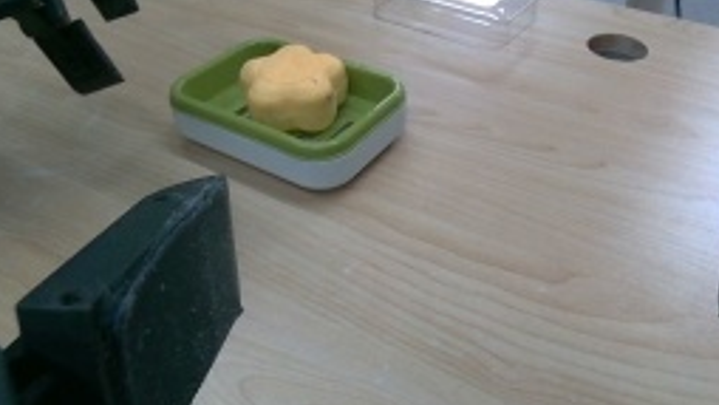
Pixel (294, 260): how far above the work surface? 0.0 centimetres
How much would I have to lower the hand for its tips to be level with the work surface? 15.6 centimetres
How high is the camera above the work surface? 23.2 centimetres
